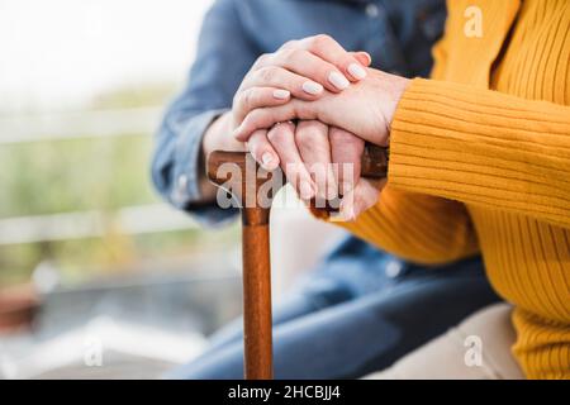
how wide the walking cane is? 0.118 metres.
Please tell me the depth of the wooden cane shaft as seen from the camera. 0.832 metres.
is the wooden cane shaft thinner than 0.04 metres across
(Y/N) Y.
